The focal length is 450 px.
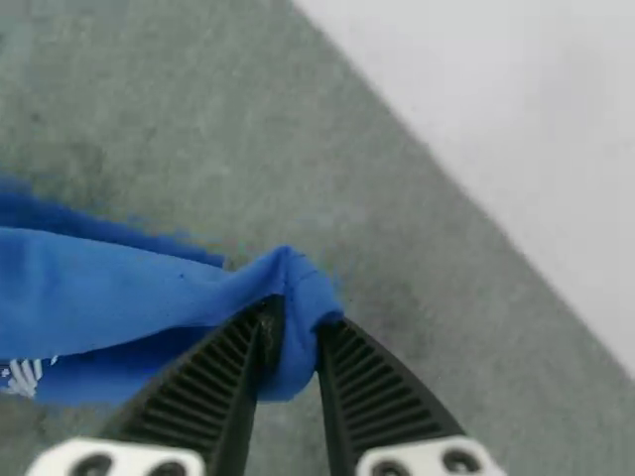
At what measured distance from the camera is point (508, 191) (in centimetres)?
40.2

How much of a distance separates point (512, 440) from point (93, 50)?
0.449 metres

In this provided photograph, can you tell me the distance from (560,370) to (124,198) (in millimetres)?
409

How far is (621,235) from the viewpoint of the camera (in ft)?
1.192

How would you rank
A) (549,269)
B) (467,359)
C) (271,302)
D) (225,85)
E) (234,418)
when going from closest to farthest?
(234,418) < (271,302) < (225,85) < (467,359) < (549,269)

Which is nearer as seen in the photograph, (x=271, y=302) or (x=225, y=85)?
(x=271, y=302)

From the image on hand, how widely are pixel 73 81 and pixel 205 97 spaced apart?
8.4cm

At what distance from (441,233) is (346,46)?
0.182m

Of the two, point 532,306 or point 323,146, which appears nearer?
point 323,146

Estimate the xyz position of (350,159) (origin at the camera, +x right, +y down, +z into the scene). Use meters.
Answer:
(0.020, -0.066, 0.373)

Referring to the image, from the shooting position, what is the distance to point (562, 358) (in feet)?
1.417

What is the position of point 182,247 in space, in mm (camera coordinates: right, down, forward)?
(-98, 6, 304)

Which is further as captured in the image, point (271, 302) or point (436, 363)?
point (436, 363)

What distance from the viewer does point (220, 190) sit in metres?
0.321

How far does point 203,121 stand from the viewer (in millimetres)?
325

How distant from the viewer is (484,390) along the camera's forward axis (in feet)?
1.274

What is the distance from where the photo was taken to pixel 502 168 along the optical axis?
0.386 meters

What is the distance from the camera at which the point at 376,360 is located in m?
0.107

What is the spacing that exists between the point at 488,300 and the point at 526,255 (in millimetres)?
69

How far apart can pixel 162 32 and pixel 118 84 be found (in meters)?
0.053

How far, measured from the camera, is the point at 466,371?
1.260ft

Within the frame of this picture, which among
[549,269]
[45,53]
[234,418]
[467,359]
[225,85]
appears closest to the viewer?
[234,418]

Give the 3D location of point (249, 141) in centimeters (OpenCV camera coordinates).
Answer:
(-5.8, -7.3, 33.7)
